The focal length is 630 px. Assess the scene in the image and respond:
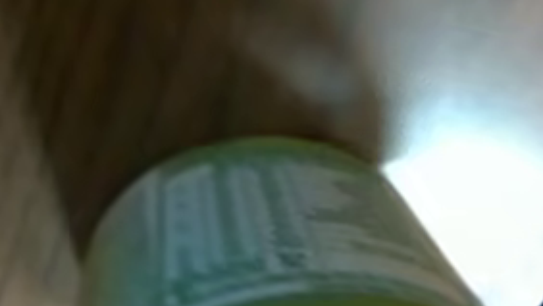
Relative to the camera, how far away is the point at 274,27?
0.363 ft

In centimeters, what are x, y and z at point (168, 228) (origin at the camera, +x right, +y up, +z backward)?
(-1.6, -1.2, -9.7)

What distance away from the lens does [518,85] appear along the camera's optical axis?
123 millimetres

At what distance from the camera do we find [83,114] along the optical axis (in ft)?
0.37

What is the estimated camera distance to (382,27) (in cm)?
11.4

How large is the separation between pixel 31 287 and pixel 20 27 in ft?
0.18

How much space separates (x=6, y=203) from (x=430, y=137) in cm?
8.3

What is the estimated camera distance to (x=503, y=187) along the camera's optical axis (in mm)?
132

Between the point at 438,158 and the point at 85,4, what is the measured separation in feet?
0.24

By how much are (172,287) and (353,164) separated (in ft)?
0.16

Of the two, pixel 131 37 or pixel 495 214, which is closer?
pixel 131 37

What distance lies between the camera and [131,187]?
118 mm

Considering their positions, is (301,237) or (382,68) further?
(382,68)

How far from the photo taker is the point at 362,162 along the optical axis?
0.12 meters

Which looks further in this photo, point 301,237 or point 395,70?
point 395,70

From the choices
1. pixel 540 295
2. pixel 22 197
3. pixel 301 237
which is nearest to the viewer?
pixel 301 237

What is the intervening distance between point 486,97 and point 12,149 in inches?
3.52

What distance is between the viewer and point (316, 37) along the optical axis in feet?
0.37

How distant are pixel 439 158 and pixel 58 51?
0.247 ft

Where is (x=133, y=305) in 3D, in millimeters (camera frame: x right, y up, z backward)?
(-19, -20, -84)

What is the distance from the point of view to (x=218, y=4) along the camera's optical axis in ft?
0.35

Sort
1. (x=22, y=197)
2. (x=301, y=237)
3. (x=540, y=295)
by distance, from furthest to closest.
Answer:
1. (x=540, y=295)
2. (x=22, y=197)
3. (x=301, y=237)

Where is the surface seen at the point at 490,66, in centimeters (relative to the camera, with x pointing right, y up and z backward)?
(4.0, 1.6, -12.0)
